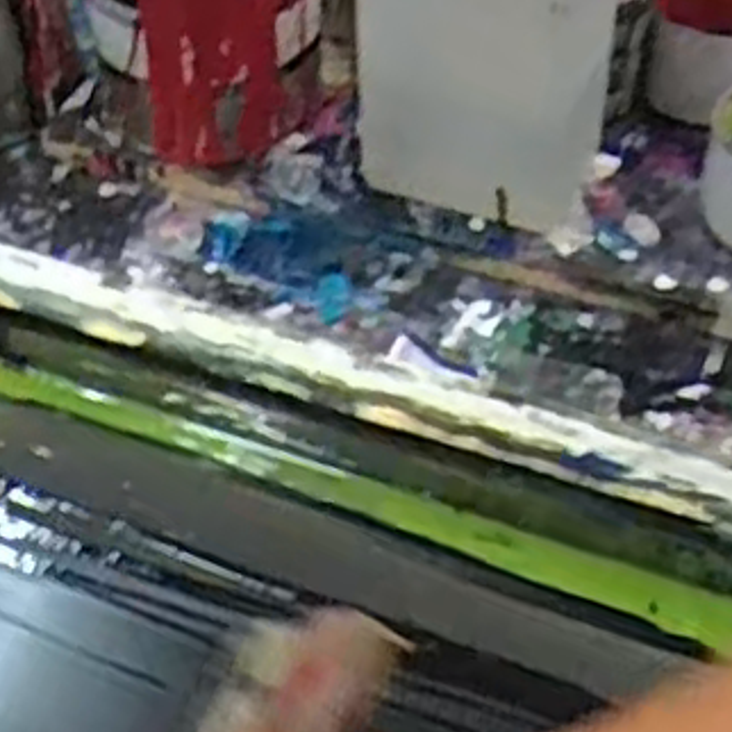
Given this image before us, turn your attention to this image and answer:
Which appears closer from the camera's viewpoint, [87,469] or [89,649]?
[89,649]

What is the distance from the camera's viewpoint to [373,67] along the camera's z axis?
0.572 metres

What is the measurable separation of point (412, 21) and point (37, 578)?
0.870ft

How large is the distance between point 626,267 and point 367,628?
9.63 inches

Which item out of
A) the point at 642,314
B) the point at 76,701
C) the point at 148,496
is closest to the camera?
the point at 76,701

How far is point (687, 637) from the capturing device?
1.551 feet

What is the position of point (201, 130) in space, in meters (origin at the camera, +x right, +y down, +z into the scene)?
(-0.077, -0.111, 0.622)

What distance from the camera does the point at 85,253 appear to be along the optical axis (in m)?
0.624

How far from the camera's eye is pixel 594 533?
0.488 meters

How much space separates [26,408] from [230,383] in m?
0.096

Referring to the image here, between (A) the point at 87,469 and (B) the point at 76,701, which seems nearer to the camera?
(B) the point at 76,701

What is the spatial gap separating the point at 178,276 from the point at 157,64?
96 mm

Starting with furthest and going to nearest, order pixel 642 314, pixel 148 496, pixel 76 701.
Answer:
pixel 642 314 → pixel 148 496 → pixel 76 701

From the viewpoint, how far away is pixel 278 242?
0.615 m

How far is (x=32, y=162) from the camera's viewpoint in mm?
660

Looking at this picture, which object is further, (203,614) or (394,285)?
(394,285)

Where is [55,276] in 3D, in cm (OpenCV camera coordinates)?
(-13.0, -3.7, 54.9)

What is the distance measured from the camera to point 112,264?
0.622 m

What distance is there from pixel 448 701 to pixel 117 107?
1.146 feet

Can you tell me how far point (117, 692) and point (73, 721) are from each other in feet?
0.059

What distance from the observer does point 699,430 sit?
1.768 ft

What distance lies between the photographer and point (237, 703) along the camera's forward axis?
16.63 inches

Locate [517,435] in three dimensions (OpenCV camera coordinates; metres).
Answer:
(0.054, 0.025, 0.487)
